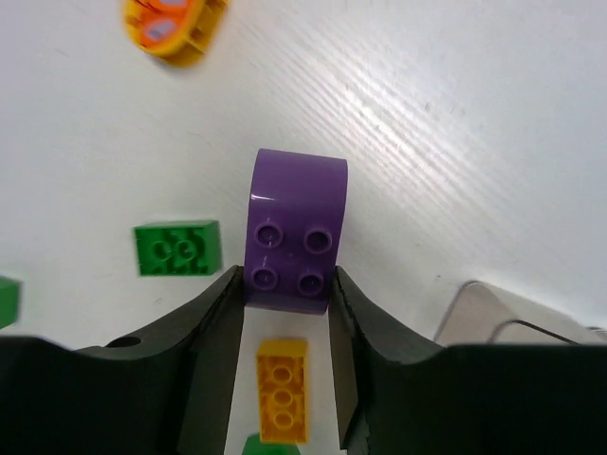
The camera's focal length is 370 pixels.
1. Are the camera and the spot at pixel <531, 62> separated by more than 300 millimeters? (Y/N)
N.
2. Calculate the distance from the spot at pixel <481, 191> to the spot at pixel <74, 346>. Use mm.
300 millimeters.
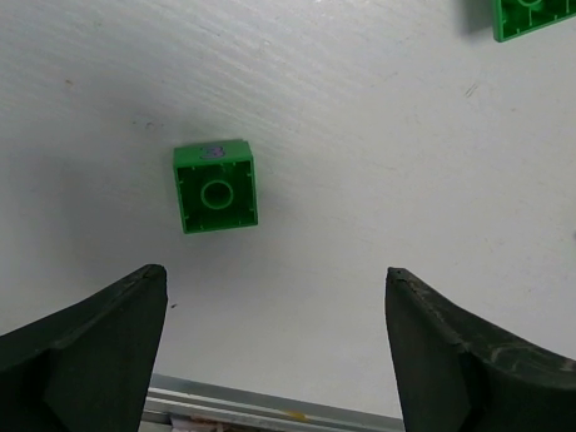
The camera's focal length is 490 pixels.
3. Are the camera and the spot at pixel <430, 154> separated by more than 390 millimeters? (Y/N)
N.
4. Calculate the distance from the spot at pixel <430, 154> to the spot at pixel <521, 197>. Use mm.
62 millimeters.
